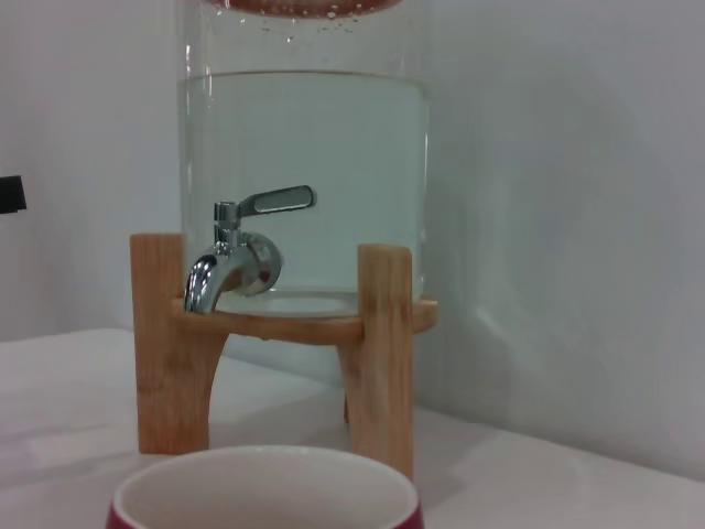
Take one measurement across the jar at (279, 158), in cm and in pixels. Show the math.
Physical span ≈ 14.3 cm
Edge pixels: (182, 158), (425, 158)
Span in pixels = 425 − 182 = 243 px
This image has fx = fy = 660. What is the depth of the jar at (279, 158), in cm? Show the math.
Depth = focal length × physical span ÷ span in pixels = 660 × 14.3 ÷ 243 = 38.8 cm
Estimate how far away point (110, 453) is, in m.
0.44
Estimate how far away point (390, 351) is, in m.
0.34
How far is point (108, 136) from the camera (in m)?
0.82
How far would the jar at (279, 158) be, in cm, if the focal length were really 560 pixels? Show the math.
Depth = focal length × physical span ÷ span in pixels = 560 × 14.3 ÷ 243 = 33.0 cm
